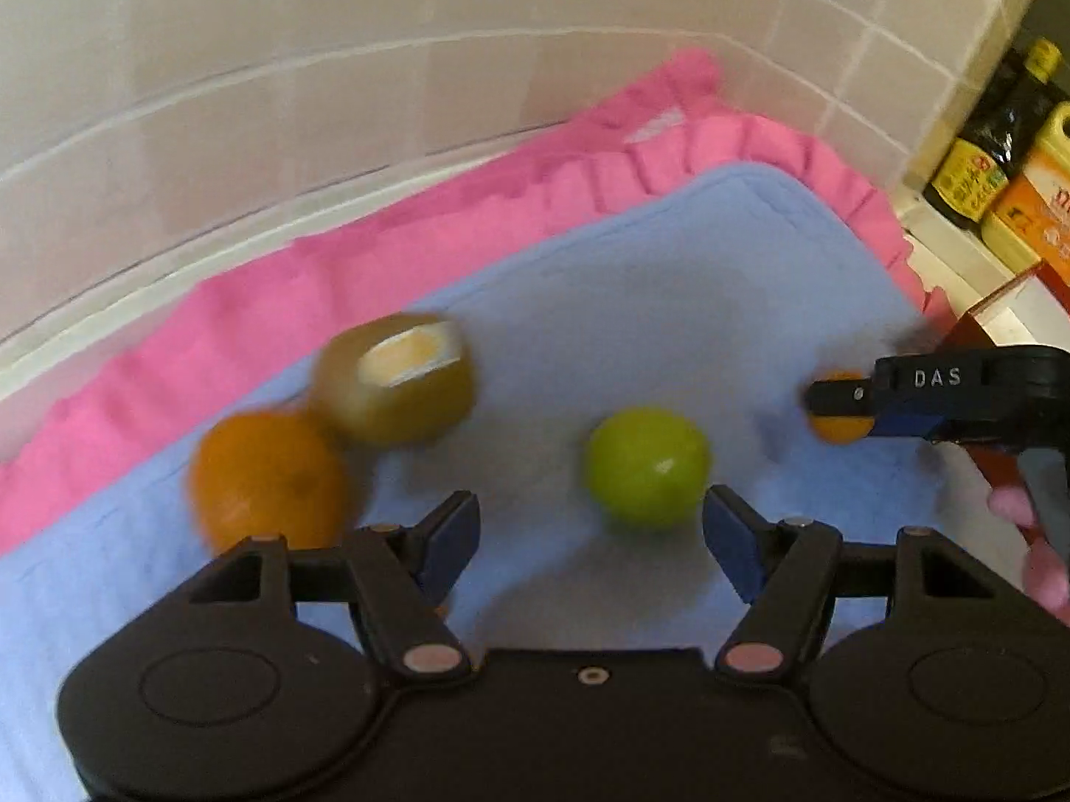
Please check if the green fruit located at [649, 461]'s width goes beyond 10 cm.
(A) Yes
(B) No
B
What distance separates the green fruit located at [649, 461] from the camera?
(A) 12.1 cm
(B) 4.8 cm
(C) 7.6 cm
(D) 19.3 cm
D
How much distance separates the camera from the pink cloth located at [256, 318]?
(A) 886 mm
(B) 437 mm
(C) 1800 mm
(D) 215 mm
D
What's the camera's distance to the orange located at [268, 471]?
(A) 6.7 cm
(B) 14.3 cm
B
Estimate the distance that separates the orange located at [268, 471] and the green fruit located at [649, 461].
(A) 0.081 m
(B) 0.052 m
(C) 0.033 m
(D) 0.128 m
D
